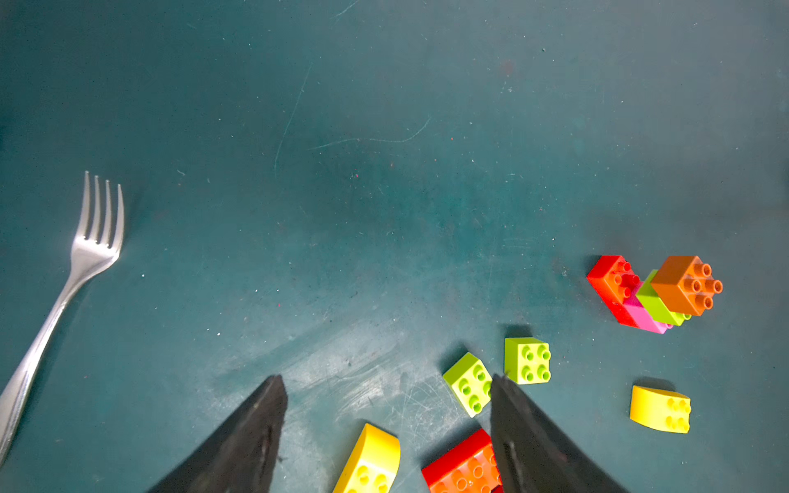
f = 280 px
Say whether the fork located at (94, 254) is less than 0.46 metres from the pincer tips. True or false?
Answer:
true
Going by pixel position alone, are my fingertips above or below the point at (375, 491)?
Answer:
above
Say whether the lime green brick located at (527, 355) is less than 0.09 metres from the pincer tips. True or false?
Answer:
false
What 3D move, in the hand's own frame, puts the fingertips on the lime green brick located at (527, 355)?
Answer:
right 0.119 metres; down 0.105 metres; forward 0.110 metres
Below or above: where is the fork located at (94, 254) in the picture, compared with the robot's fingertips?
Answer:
above
